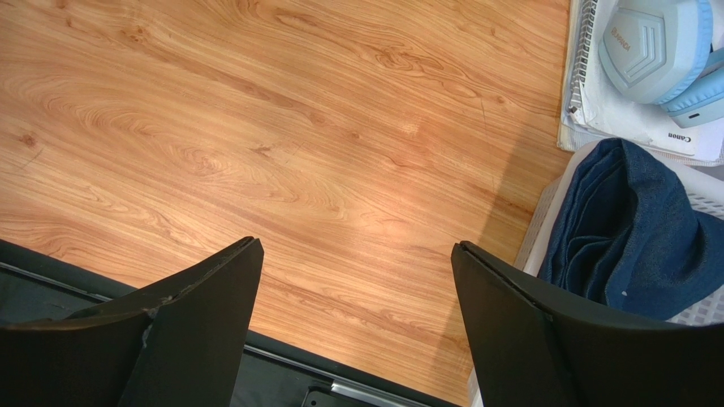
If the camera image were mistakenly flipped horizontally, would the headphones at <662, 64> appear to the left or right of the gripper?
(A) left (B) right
(A)

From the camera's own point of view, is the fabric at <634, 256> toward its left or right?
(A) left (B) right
(B)

